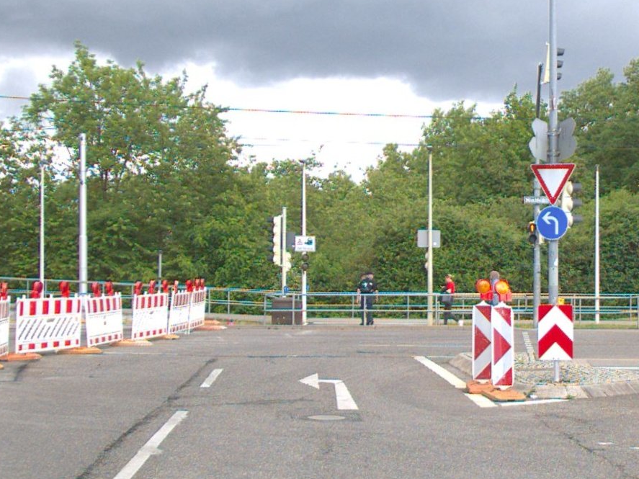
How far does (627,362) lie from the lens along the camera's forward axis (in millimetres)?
20713

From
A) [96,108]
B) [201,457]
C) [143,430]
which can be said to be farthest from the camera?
[96,108]

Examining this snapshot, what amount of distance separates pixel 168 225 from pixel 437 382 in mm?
34972

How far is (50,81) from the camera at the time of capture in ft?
183

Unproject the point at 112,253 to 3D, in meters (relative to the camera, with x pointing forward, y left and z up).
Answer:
(51.10, 8.69, -0.58)

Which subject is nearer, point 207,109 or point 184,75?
point 184,75

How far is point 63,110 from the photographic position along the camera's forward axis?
52.3 m

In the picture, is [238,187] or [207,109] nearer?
[238,187]

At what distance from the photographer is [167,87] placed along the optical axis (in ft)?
183

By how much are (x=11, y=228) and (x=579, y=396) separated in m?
39.4

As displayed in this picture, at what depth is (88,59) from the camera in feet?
178

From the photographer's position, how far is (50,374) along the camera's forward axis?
62.1 feet

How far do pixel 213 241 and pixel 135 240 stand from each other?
426 cm

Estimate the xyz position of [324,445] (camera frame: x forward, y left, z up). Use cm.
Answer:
(1121, -5, -189)

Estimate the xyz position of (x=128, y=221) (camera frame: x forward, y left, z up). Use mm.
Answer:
(51110, 8026, 712)

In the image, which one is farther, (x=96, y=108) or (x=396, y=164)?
(x=396, y=164)

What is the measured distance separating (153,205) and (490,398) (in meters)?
35.8

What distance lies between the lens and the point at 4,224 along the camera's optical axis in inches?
2023

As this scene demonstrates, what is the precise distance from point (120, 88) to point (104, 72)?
4.38 feet

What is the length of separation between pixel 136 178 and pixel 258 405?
1682 inches

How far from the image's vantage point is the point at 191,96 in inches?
2000

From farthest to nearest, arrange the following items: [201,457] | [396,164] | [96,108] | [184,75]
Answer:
[396,164] > [96,108] > [184,75] > [201,457]

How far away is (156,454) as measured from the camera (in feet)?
34.3
